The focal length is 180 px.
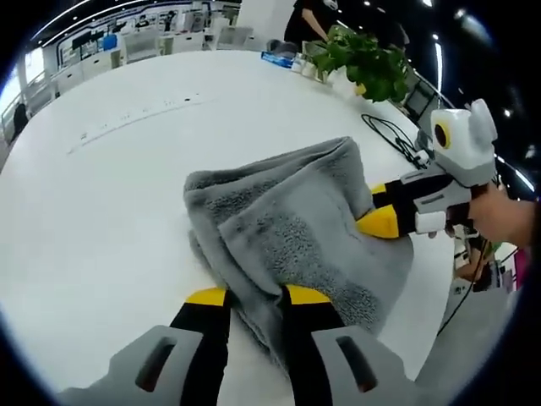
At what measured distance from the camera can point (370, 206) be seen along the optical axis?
175mm

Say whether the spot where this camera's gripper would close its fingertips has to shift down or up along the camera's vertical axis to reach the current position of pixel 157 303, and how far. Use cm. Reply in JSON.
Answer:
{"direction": "down", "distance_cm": 2.4}

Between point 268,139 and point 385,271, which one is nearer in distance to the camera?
point 385,271

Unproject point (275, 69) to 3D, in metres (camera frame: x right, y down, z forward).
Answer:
(0.036, -0.496, 0.514)

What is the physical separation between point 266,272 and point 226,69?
0.55m

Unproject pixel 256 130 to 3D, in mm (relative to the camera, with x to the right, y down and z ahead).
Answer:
(-13, -112, 249)

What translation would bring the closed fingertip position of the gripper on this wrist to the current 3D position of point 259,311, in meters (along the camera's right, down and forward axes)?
(-0.001, 0.021, -0.017)

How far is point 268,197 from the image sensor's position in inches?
5.61

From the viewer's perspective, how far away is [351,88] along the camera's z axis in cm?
45.7

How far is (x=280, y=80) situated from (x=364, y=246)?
1.649ft

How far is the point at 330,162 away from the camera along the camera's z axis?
164mm

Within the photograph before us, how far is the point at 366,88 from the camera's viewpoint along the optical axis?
0.39 metres

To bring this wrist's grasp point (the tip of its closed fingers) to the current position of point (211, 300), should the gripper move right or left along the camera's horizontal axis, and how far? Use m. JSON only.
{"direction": "left", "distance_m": 0.028}

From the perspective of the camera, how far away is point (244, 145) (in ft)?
0.73

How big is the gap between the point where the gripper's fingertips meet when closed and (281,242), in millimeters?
29

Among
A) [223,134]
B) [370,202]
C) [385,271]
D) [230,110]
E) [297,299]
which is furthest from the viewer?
[230,110]

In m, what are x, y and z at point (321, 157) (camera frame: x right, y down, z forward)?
(0.055, -0.047, 0.164)

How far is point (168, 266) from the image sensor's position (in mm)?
124

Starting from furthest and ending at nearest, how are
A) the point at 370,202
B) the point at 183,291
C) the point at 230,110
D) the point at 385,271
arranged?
the point at 230,110, the point at 370,202, the point at 385,271, the point at 183,291

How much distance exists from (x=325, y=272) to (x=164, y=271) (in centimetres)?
12.9

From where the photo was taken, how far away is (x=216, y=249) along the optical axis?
0.391 ft

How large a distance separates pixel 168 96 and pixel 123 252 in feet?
0.99

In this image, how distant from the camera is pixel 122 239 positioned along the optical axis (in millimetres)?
121

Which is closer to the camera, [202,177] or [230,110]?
[202,177]

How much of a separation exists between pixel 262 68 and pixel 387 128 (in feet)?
1.63

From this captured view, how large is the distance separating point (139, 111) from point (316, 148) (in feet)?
0.97

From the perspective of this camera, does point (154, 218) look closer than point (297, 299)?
No
